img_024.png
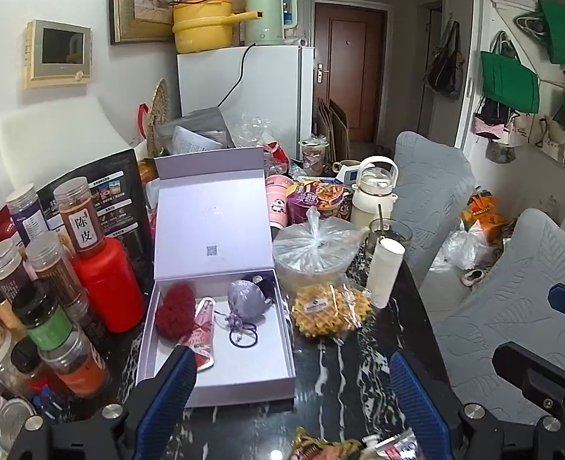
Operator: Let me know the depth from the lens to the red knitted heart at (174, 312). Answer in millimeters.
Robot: 437
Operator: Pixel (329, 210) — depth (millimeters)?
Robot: 636
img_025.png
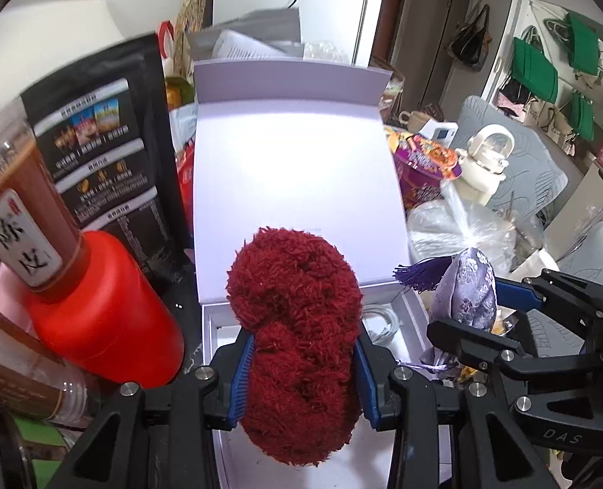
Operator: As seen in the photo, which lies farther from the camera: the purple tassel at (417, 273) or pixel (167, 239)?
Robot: pixel (167, 239)
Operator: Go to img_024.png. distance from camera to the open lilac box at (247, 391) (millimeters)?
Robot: 350
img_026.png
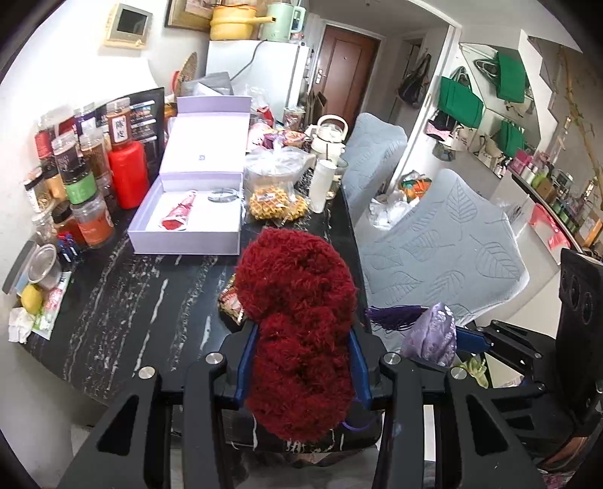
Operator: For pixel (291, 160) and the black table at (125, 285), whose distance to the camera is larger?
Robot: pixel (291, 160)
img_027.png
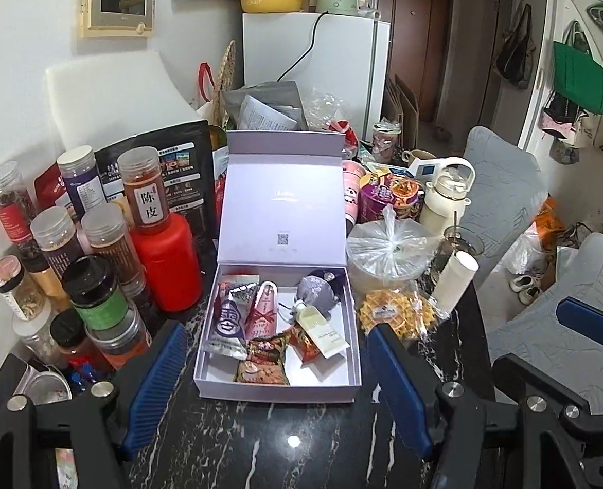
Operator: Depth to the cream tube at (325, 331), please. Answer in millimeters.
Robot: 450
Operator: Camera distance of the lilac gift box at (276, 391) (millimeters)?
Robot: 378
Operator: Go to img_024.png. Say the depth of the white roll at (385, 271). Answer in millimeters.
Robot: 480
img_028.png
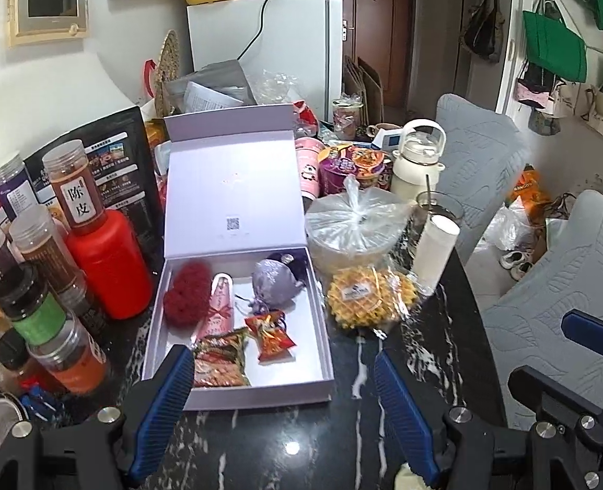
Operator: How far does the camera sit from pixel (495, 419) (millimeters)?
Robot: 324
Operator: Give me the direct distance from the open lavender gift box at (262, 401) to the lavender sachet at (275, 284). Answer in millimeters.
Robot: 160
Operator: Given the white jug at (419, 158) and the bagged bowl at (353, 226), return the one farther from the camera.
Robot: white jug
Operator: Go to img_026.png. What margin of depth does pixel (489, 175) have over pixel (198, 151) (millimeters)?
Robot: 979
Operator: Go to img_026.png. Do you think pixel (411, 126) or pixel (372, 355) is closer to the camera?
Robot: pixel (372, 355)
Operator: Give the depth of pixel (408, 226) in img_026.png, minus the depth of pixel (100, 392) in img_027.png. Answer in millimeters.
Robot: 583
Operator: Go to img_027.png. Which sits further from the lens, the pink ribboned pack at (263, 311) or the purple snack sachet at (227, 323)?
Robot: pink ribboned pack
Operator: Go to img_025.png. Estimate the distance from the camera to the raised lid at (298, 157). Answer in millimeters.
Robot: 258
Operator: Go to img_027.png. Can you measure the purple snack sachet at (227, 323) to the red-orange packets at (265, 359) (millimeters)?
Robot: 76
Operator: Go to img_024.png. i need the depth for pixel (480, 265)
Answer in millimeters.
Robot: 1620
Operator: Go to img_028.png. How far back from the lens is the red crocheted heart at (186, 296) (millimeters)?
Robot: 408
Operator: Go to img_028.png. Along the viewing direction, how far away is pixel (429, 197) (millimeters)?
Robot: 516
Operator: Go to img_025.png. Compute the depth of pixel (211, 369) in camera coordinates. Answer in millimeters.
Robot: 75
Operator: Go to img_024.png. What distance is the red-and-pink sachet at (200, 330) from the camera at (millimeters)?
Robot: 463
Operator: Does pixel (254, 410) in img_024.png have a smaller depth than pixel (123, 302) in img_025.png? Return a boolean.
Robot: false
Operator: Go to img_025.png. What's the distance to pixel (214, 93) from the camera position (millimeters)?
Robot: 242
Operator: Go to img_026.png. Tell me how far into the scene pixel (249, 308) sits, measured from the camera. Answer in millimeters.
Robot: 98
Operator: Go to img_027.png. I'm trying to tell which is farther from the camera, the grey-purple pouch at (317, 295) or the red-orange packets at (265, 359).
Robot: grey-purple pouch
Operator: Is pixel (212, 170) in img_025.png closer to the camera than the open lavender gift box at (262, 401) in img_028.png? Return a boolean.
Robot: true
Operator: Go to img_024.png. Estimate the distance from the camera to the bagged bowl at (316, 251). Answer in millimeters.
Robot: 503
